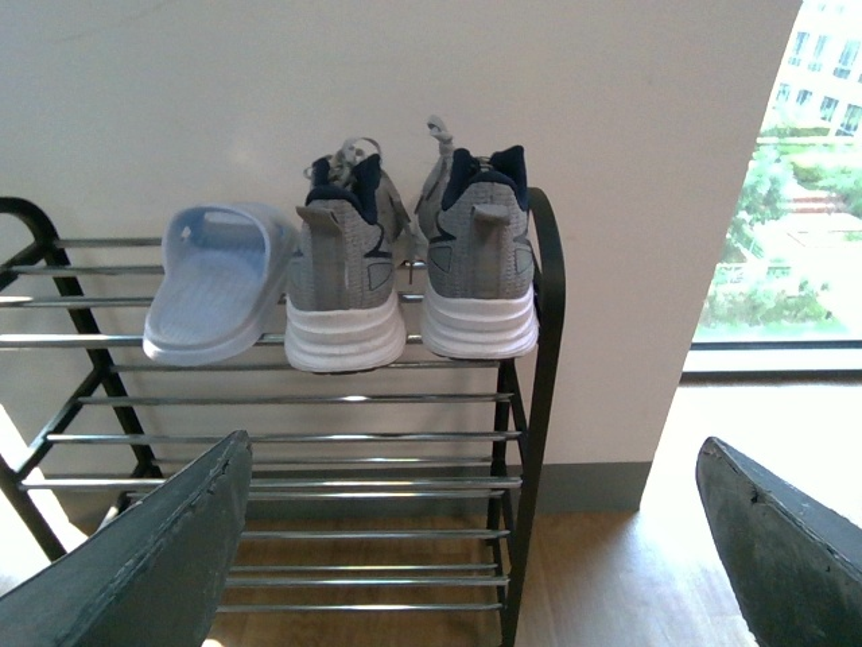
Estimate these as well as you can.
distance from fingertips to the shoe rack at (546, 339) (millimetres):
256
